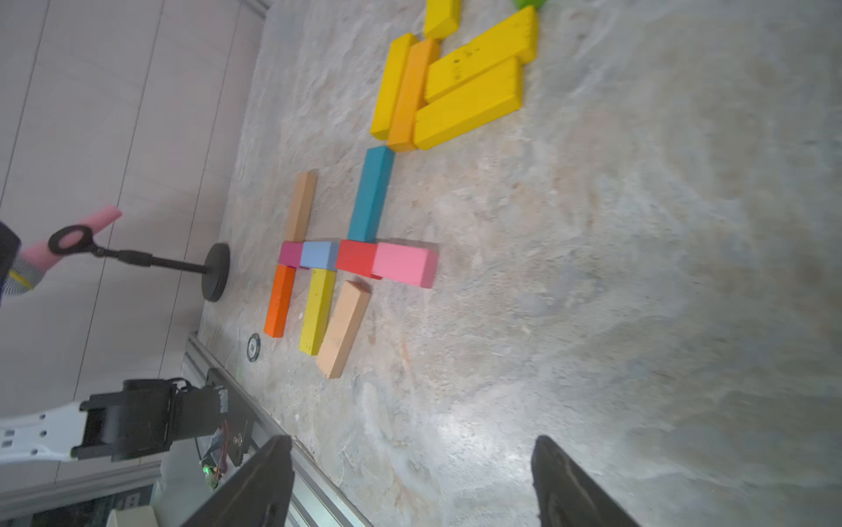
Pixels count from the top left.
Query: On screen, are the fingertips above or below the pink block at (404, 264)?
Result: below
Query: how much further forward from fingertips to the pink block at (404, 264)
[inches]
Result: 6.4
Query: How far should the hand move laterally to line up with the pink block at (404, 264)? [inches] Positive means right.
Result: -0.2
